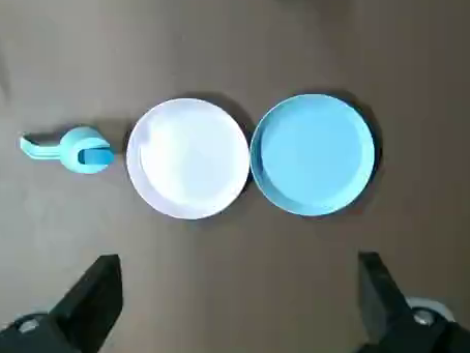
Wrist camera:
### In the frame, is the white plate at 187,150 to the right or to the left of the blue plate at 312,143?
left

### Does the white plate at 187,150 come in wider than 31cm?
No.

### If the fingers spread to 12cm, is the blue plate at 312,143 too wide for them?
Yes.

